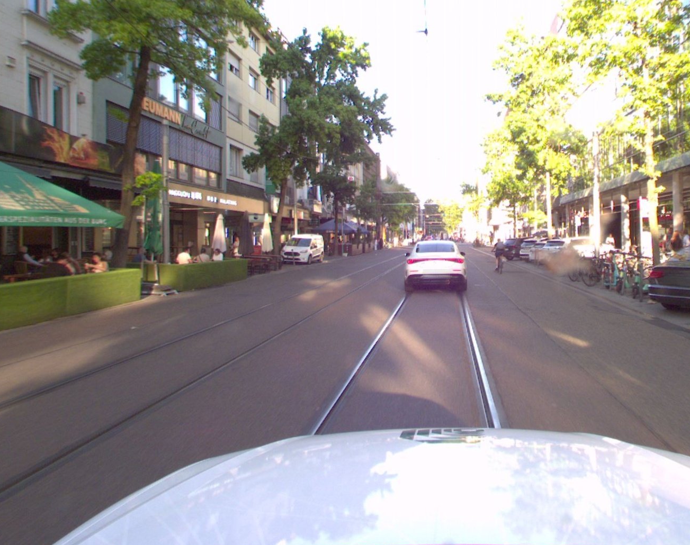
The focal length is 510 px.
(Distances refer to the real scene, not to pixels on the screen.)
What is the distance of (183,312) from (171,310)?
49 centimetres

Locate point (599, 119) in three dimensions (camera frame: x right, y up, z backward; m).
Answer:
(7.54, 4.46, -13.85)

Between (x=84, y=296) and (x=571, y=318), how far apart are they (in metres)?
10.6

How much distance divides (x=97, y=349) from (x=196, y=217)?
22.3 m

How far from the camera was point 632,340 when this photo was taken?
7.22 meters

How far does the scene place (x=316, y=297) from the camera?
46.0 ft

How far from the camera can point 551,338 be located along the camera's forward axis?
24.4ft

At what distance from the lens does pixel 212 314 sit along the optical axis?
1139 cm

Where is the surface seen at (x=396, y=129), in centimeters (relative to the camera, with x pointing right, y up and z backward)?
(323, 843, -3002)

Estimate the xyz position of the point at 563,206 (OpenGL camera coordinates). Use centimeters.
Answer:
(1900, 560, -4139)

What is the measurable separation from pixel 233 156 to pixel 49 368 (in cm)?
2979

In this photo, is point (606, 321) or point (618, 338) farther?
point (606, 321)

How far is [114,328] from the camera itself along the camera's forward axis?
10243mm

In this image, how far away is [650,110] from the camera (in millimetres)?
12243

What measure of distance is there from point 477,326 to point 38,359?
6302 millimetres

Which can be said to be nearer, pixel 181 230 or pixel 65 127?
pixel 65 127

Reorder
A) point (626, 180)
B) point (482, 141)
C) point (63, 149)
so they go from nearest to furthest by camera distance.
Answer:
point (63, 149) < point (626, 180) < point (482, 141)

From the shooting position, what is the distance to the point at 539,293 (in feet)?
45.1

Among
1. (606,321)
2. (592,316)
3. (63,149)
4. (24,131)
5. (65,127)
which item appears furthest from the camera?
(65,127)

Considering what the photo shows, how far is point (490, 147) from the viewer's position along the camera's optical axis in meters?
41.3

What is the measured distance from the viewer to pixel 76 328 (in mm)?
10429

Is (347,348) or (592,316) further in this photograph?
(592,316)

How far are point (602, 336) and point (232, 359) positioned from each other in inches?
214
